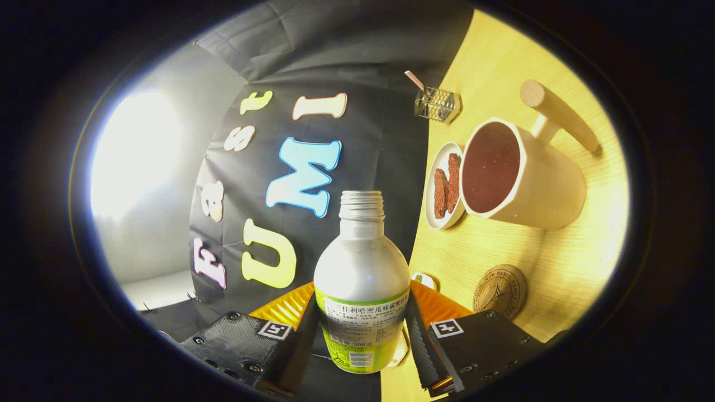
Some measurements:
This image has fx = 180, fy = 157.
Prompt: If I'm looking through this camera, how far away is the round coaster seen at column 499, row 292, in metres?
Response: Somewhere near 0.137 m.

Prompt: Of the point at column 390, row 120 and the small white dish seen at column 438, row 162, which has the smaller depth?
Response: Looks like the small white dish seen at column 438, row 162.

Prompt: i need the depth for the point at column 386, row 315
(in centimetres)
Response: Approximately 9.2 cm.

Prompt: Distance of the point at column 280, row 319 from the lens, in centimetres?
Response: Maybe 7.7 cm.

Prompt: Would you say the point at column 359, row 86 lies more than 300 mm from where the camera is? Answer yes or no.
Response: Yes.

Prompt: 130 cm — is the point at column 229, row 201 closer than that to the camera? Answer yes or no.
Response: Yes.

